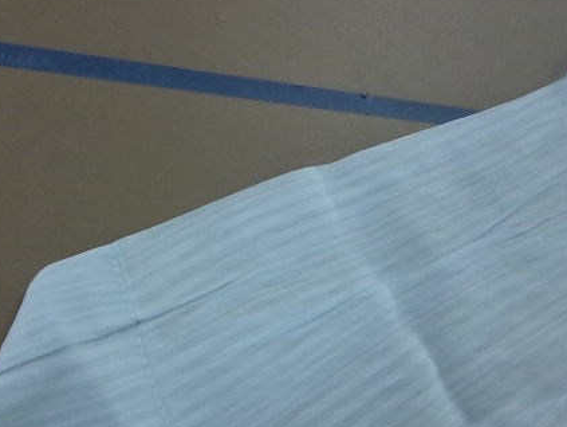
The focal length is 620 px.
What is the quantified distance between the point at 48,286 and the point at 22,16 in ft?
0.331

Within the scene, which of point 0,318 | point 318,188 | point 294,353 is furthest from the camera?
point 318,188

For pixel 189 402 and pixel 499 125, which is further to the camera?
pixel 499 125

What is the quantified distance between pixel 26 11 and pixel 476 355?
199mm

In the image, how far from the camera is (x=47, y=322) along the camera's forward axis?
176mm

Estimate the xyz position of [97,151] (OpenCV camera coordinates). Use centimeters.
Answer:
(-6.2, -2.1, 20.5)

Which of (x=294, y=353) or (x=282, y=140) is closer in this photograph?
(x=294, y=353)

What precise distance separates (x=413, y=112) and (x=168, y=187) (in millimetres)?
111

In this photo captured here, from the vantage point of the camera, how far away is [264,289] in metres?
0.204

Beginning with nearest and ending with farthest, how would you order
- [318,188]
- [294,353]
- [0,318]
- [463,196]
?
[0,318], [294,353], [318,188], [463,196]

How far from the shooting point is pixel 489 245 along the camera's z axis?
0.795 ft

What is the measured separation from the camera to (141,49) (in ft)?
0.744

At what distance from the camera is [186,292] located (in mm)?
195

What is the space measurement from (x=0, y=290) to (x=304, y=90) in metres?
0.134

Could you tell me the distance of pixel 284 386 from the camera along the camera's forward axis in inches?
7.60

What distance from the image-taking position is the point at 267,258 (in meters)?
0.209

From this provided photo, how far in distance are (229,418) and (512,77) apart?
0.200 m

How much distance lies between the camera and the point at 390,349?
210 millimetres

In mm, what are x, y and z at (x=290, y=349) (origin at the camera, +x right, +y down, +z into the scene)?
(2, 43, 198)

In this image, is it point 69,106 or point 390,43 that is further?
point 390,43

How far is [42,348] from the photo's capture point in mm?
172

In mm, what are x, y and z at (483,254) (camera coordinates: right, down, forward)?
(74, 15, 239)

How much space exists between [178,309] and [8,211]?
6.1 cm
